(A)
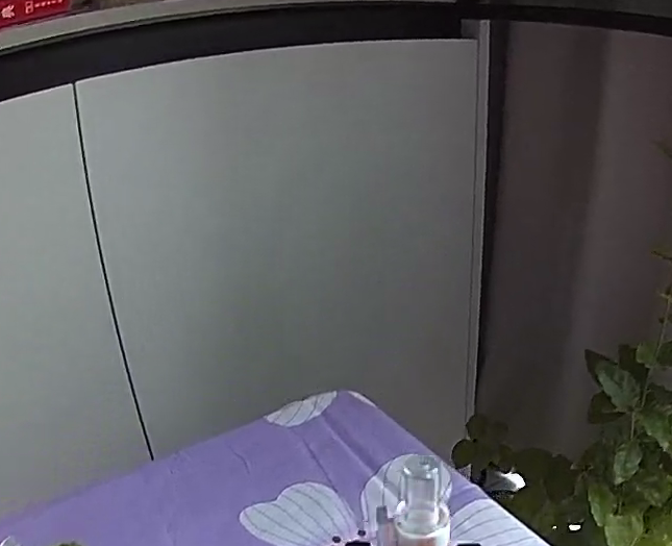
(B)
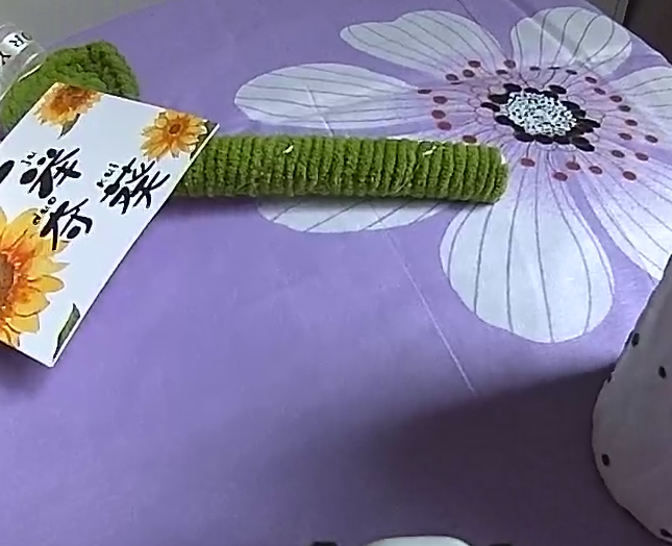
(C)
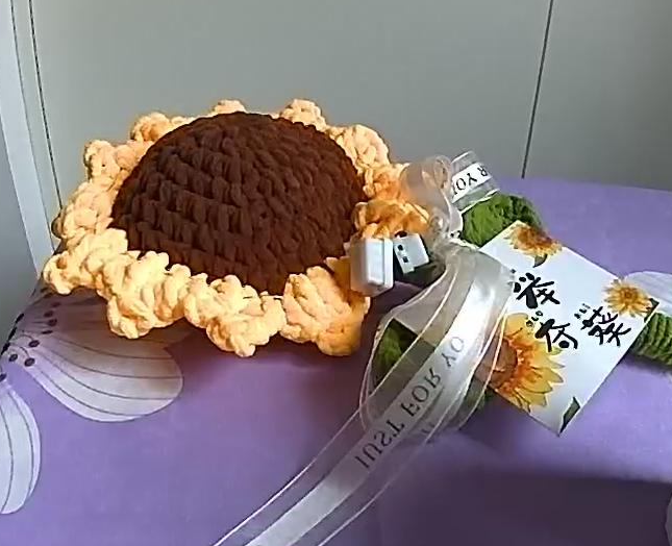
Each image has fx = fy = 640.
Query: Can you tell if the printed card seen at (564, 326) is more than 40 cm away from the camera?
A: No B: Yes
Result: A
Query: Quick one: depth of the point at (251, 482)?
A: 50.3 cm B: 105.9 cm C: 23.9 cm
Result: C
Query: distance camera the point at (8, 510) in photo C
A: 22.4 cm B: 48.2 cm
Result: A
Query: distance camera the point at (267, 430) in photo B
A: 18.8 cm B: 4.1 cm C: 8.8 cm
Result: A
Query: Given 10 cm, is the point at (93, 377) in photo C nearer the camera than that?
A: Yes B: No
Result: B
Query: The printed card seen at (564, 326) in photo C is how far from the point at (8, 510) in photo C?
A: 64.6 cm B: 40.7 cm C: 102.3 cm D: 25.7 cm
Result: D
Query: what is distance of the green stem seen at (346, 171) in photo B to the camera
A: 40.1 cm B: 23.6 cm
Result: B
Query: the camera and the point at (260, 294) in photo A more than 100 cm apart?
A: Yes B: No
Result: B
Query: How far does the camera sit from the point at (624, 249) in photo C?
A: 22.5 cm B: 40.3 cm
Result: B
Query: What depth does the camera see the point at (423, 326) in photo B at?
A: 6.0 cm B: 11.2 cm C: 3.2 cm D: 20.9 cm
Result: D
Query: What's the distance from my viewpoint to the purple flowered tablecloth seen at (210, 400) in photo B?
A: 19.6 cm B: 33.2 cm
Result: A
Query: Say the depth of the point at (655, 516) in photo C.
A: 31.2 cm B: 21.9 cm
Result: B
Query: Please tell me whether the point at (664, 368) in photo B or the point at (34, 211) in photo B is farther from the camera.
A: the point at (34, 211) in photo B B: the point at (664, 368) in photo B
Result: A
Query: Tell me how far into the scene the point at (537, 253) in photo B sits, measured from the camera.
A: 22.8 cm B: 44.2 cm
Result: A
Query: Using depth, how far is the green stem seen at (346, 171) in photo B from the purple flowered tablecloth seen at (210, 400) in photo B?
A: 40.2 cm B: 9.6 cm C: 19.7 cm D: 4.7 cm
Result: B
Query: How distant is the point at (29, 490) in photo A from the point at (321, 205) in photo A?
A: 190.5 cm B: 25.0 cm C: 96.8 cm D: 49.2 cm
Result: D
